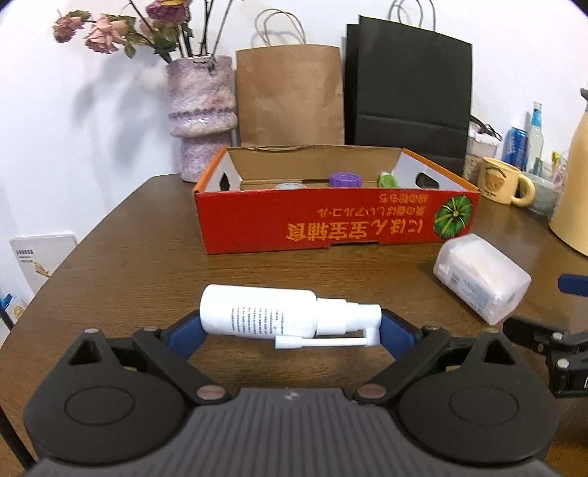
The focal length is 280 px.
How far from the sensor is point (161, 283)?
9.52 inches

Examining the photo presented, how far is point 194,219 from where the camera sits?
0.36 metres

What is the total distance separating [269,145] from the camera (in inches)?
20.11

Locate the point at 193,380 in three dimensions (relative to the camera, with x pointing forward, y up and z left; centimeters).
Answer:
(6.4, -3.6, 2.7)

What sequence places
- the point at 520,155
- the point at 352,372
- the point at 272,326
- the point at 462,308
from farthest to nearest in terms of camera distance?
the point at 520,155 > the point at 462,308 > the point at 352,372 > the point at 272,326

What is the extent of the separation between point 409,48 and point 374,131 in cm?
18.8

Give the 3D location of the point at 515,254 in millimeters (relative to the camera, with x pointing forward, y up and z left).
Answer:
(283, -12, -304)

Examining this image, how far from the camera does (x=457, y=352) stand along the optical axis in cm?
8.1

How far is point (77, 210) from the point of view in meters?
0.61

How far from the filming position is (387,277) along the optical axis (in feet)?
0.83

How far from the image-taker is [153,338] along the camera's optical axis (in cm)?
8.5

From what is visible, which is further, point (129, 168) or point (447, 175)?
point (129, 168)

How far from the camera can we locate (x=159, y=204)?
41.0 centimetres

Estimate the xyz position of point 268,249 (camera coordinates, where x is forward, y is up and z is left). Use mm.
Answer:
(286, -5, 26)

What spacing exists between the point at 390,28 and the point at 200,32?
38.4 centimetres

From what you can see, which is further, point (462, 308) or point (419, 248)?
point (419, 248)

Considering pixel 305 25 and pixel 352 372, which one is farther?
pixel 305 25

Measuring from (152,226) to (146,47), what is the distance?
445 millimetres

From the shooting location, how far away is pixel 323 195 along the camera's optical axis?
25.6cm

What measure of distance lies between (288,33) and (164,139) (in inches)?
14.26

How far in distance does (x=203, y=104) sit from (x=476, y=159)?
22.59 inches

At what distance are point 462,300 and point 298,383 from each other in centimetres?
16.9

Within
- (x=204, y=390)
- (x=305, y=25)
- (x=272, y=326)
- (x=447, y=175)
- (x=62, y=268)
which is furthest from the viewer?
(x=305, y=25)
